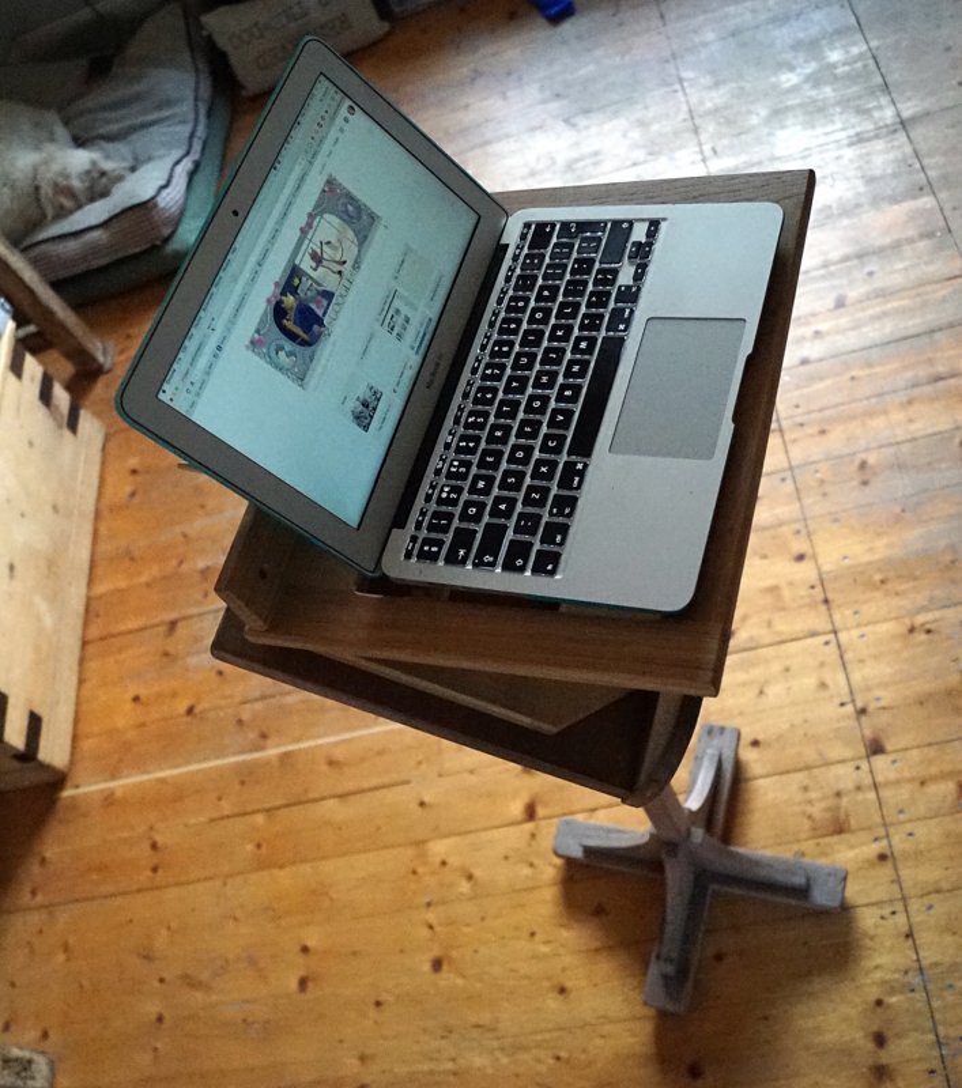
Could a parallel gripper set to 0.39 meters close around the open laptop at pixel <455, 361>? Yes or no? -> Yes
Guess the length of the black key at pixel <596, 396>. I need it in metres. Number only. -> 0.09
how far the laptop keyboard at pixel <535, 399> from the open laptop at pixel <455, 361>
I need it in metres. Number only. -> 0.08
Tell me the actual length of the laptop keyboard at pixel <535, 399>. I need it in metres. Number only. -> 0.26
